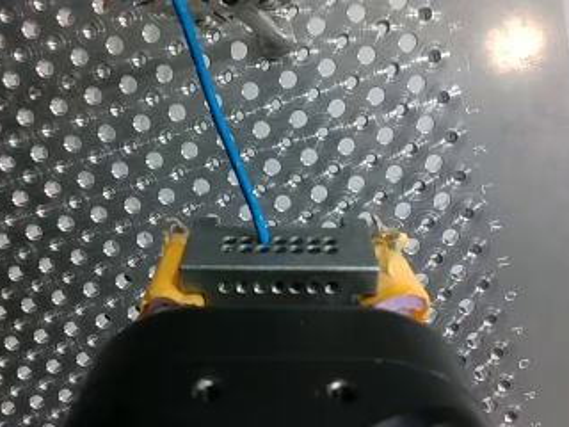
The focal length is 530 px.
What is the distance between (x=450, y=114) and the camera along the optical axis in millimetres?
293

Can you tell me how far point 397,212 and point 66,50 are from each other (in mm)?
198

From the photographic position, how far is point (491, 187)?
0.299m

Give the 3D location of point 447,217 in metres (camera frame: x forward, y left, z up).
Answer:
(0.305, -0.092, -0.003)

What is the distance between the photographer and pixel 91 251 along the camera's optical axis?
30.3 centimetres

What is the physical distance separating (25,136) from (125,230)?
7.3 centimetres

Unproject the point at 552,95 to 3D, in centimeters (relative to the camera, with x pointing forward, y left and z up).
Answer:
(28.7, -14.1, 6.2)

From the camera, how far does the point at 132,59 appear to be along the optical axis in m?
0.282

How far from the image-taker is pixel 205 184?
296mm

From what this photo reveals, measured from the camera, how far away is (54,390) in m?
0.323

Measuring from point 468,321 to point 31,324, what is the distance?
258mm

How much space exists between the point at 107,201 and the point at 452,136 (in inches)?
7.60

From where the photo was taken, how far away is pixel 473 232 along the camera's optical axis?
0.305 metres

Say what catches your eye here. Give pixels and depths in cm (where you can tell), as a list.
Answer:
- blue cable (219,114)
- connector (274,258)
- perforated bench (36,178): 29.7 cm

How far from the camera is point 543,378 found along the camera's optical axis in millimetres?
321
